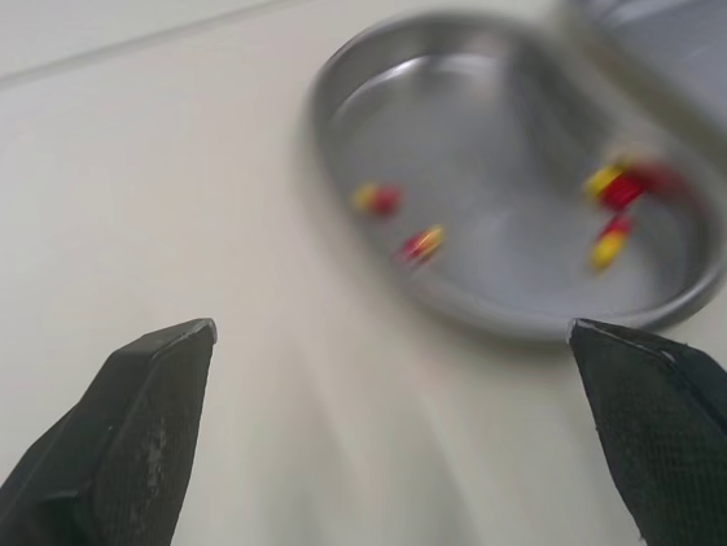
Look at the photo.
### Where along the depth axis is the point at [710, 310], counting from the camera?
Maybe 16.4 centimetres.

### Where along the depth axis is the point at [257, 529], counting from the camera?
Maybe 13.1 centimetres.

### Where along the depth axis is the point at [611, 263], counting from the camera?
Maybe 17.4 centimetres.

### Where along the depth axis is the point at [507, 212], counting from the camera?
Maybe 19.3 centimetres.

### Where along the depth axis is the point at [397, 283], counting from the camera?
Maybe 17.9 centimetres.

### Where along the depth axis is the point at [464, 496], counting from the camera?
Maybe 13.6 centimetres.

